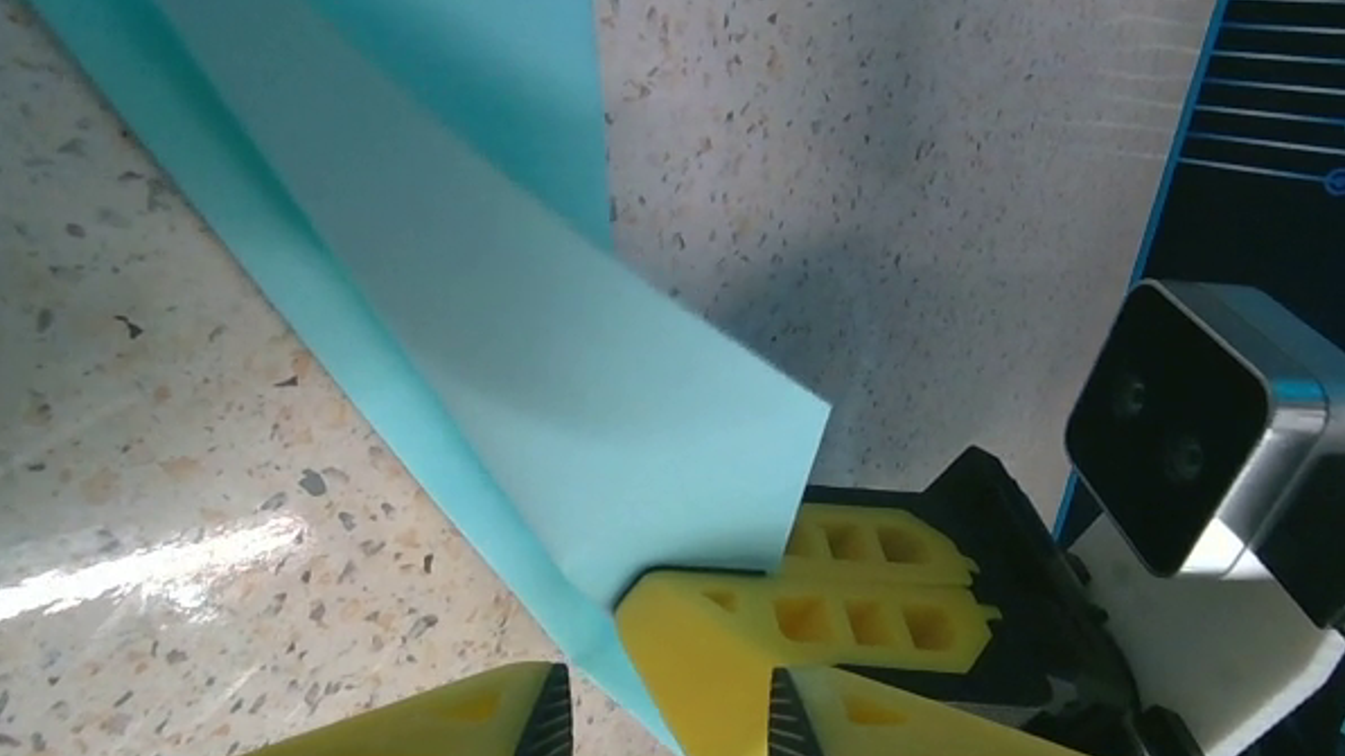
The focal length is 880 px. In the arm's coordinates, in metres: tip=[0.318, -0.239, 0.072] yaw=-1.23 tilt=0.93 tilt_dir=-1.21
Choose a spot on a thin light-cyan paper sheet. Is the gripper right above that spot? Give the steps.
Thin light-cyan paper sheet: at (502, 362)
Spot straight below the gripper: (330, 503)
Gap right in the image ≈ 0.019 m
Gap up in the image ≈ 0.021 m
Image right, in the arm's axes = (cos(yaw), sin(yaw)) = (cos(-1.23), sin(-1.23)) = (0.334, -0.942)
Image up, in the arm's axes = (-sin(yaw), cos(yaw)) = (0.942, 0.334)
Move = gap right * image right + gap up * image up = 0.019 * (0.334, -0.942) + 0.021 * (0.942, 0.334) = (0.026, -0.011) m
New position = tip + move = (0.318, -0.239) + (0.026, -0.011) = (0.344, -0.250) m
Length of the move = sqrt(0.026^2 + (-0.011)^2) = 0.028 m
Lined up (within 0.02 m)? 0.028 >= 0.02, so no
